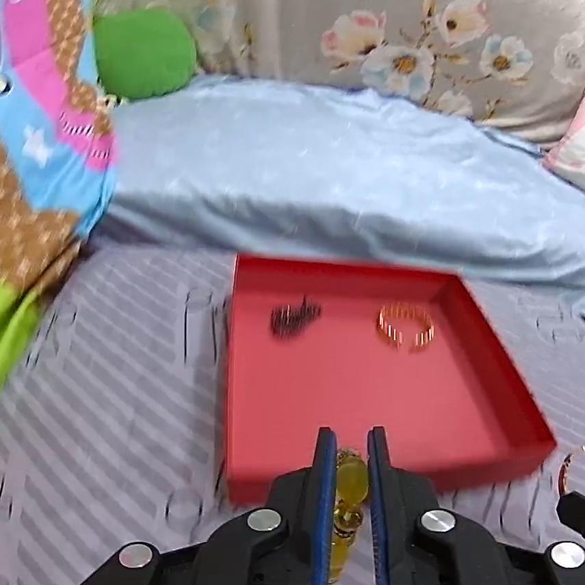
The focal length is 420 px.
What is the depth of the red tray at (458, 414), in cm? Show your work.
Actual size: about 24.8 cm
Edge pixels: (228, 380), (524, 383)
Size in the image = sqrt((524 - 228)^2 + (383 - 380)^2) = 296 px
Distance = focal length * actual size / size in the image = 420 * 24.8 / 296 = 35.2 cm
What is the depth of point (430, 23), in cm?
96.2
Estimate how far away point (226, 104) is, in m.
0.874
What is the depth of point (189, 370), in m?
0.332
